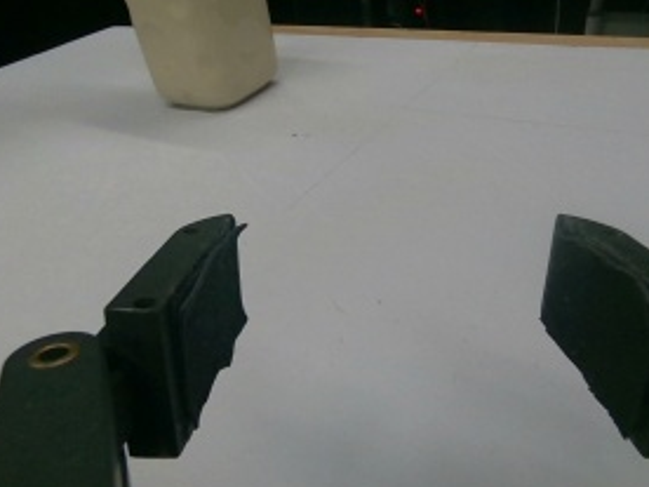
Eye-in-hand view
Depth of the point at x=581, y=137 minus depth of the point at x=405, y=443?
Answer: Close to 0.124 meters.
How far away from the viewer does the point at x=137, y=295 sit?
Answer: Maybe 0.073 meters.
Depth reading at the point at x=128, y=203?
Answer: Close to 0.292 meters.
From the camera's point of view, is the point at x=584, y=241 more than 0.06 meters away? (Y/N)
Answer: Y
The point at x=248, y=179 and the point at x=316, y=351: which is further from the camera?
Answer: The point at x=248, y=179 is further.
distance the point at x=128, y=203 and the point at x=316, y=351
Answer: Close to 0.163 meters.
